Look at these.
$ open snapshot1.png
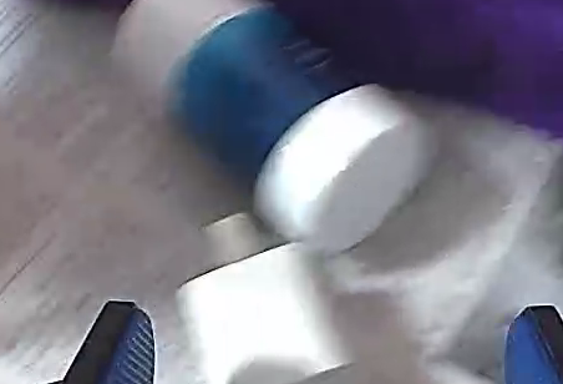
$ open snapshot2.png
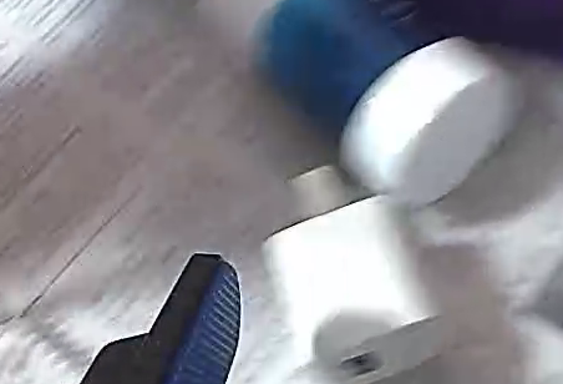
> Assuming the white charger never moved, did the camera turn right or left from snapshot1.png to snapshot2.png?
left
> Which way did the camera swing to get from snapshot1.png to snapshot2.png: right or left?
left
